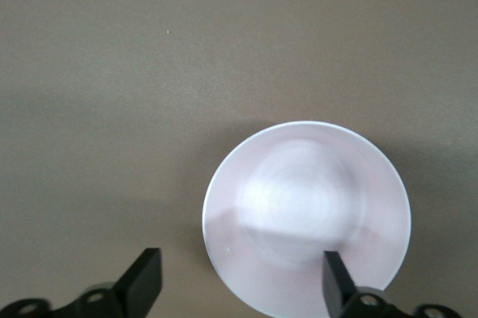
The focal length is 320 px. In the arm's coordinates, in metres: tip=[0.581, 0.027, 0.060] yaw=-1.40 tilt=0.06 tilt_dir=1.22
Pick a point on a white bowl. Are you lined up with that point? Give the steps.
White bowl: at (305, 188)
Spot straight below the gripper: (250, 240)
Error right in the image ≈ 0.037 m
Error up in the image ≈ 0.033 m
Image right, in the arm's axes = (cos(yaw), sin(yaw)) = (cos(-1.40), sin(-1.40)) = (0.170, -0.985)
Image up, in the arm's axes = (-sin(yaw), cos(yaw)) = (0.985, 0.170)
Move = error right · image right + error up · image up = 0.037 · (0.170, -0.985) + 0.033 · (0.985, 0.170) = (0.039, -0.031) m
Target = tip + move = (0.581, 0.027) + (0.039, -0.031) = (0.620, -0.004) m
Distance to move = √(0.039² + (-0.031)²) = 0.050 m
Lined up (within 0.02 m)? 0.050 ≥ 0.02, so no
